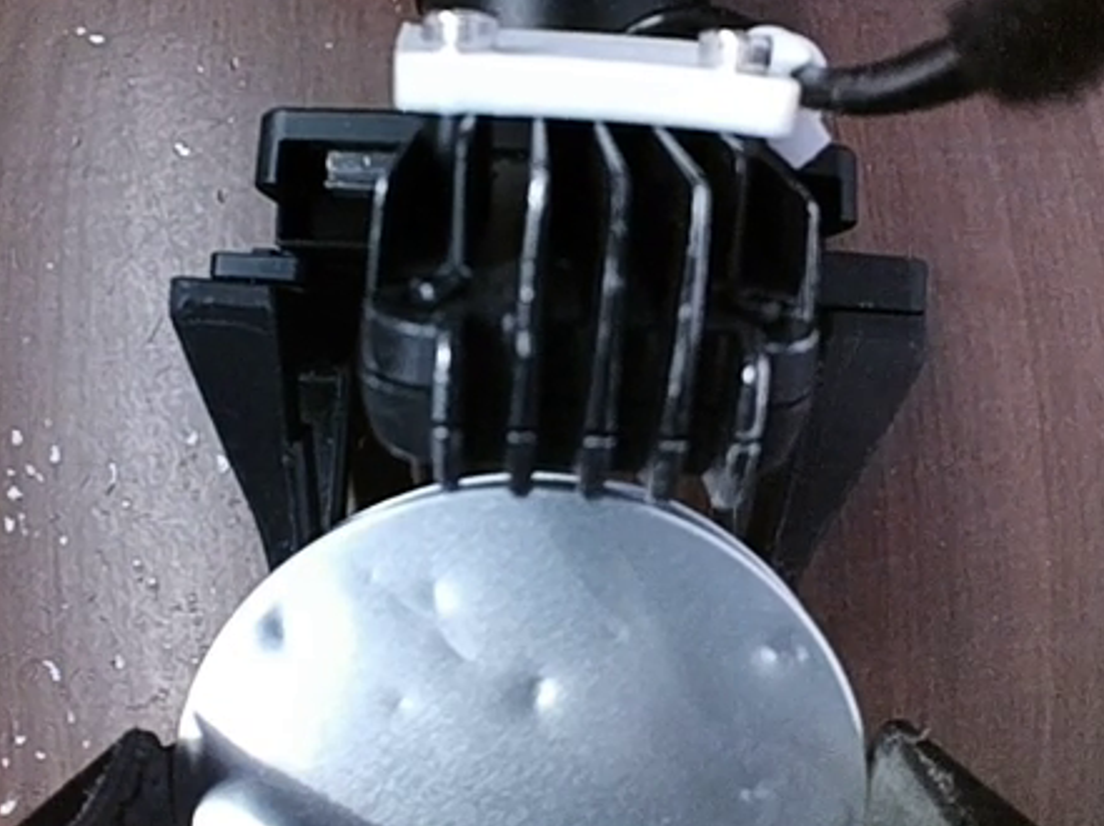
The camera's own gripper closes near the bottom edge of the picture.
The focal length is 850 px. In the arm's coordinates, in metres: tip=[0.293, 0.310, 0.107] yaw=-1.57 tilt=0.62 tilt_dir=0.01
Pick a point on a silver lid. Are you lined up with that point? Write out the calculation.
Silver lid: pixel (501, 714)
Going straight down, the gripper lands at: (519, 786)
Offset right in the image ≈ -0.002 m
Offset up in the image ≈ 0.011 m
Image right, in the arm's axes = (cos(yaw), sin(yaw)) = (cos(-1.57), sin(-1.57)) = (0.001, -1.000)
Image up, in the arm's axes = (-sin(yaw), cos(yaw)) = (1.000, 0.001)
Move = offset right × image right + offset up × image up = -0.002 × (0.001, -1.000) + 0.011 × (1.000, 0.001) = (0.011, 0.002) m
New position = tip + move = (0.293, 0.310) + (0.011, 0.002) = (0.304, 0.312) m
Length of the move = √(0.011² + 0.002²) = 0.011 m
Lined up (within 0.02 m)? 0.011 < 0.02, so yes
